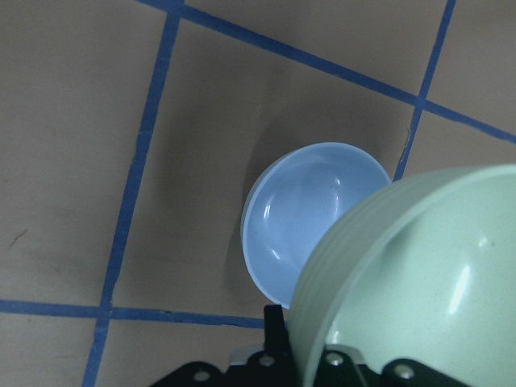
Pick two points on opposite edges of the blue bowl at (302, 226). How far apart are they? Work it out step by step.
Real size ≈ 12.0 cm
Opposite edges: (249, 273), (352, 146)
Size in pixels = √((352 − 249)² + (273 − 146)²) = 164 px
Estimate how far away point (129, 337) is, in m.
0.312
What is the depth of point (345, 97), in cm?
33.5
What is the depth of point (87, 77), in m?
0.264
